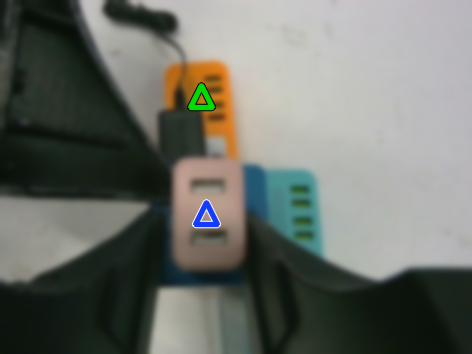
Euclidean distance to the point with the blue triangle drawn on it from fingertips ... 28 millimeters
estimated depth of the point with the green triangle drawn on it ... 249 millimeters
